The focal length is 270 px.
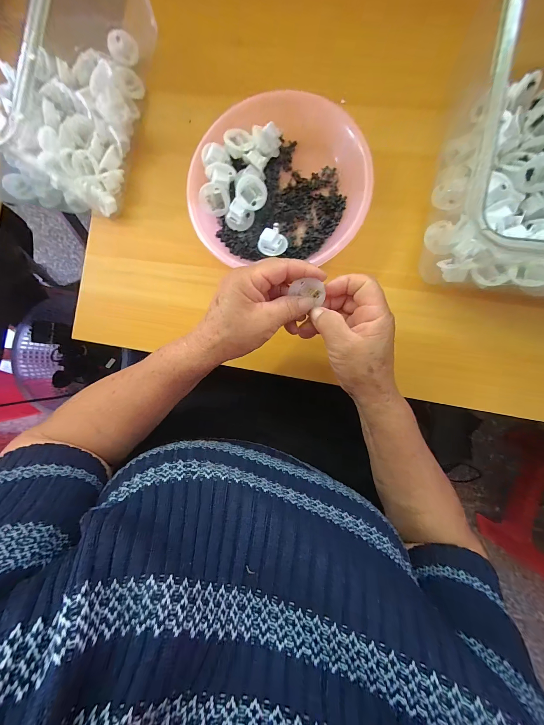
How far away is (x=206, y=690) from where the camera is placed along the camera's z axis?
0.117 meters

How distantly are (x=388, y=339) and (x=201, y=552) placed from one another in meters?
0.189

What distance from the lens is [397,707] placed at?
0.117m

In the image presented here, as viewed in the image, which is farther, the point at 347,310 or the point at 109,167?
the point at 109,167

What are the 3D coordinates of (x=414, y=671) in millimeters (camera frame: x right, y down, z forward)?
(64, 138, 119)

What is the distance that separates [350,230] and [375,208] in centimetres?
7.4

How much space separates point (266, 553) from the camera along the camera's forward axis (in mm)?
150

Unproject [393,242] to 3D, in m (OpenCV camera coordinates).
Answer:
(0.138, -0.137, 0.303)

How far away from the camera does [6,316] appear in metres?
0.609

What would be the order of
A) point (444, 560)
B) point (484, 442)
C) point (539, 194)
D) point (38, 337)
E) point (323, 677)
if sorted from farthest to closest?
point (484, 442) → point (38, 337) → point (539, 194) → point (444, 560) → point (323, 677)

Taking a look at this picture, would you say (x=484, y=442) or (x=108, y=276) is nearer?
(x=108, y=276)

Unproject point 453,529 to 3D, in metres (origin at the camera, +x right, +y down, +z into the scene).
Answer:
(0.163, 0.150, 0.239)

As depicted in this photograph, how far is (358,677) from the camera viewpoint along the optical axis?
123mm

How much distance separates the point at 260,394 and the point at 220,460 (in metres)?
0.351

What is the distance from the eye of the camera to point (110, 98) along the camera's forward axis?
0.970 feet

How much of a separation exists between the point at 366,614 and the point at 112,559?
12.5cm

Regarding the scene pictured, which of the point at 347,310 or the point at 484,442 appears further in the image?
the point at 484,442

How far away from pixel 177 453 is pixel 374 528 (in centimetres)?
14.7

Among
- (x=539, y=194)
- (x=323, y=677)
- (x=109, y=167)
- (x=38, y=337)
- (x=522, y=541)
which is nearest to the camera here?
(x=323, y=677)

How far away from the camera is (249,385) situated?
542 mm

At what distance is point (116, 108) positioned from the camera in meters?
0.302

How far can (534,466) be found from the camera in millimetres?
672

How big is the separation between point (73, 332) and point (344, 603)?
0.396 metres
